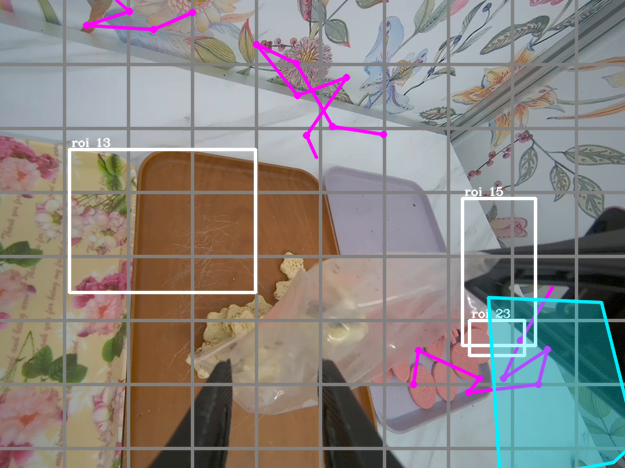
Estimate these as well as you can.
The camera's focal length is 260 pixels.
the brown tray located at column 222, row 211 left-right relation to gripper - left
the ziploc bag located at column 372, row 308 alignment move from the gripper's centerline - 4 centimetres right, then 1 centimetre up
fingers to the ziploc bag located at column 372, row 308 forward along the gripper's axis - 2 centimetres
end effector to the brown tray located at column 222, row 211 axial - 20 centimetres
